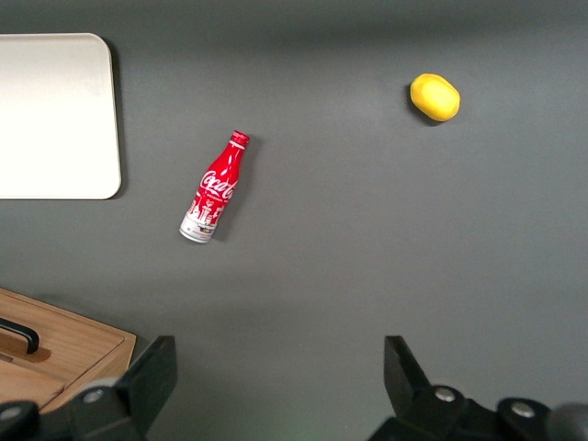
How far is the point at 498,361 from me, looking through this camera?
1. 64.2 cm
2. 118.9 cm
3. 34.6 cm
4. 18.7 cm
Answer:
1
Tell me the distance between the point at 232,167 and the point at 498,361.
1. 28.2 cm
2. 58.8 cm
Answer:
2
Estimate the distance from the camera to the point at 370,248.
1. 33.8 cm
2. 112.4 cm
3. 61.6 cm
4. 18.5 cm
Answer:
3
Report the depth value at the point at 297,313.
1. 64.1 cm
2. 34.0 cm
Answer:
1
How far is the point at 370,248 located from the point at 470,171?
1. 21.0 cm
2. 36.1 cm
Answer:
1
So how far away from us is the point at 232,167 in this picture?
1. 26.5 cm
2. 12.3 cm
3. 57.4 cm
4. 124.3 cm
Answer:
3
